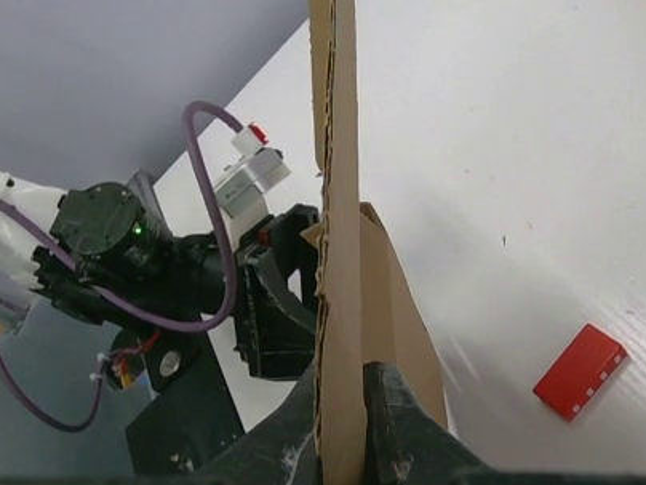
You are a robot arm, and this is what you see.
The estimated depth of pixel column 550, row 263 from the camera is 44.8 cm.
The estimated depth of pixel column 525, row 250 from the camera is 46.6 cm.
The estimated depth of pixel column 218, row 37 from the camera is 88.0 cm.
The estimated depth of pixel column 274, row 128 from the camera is 77.1 cm.
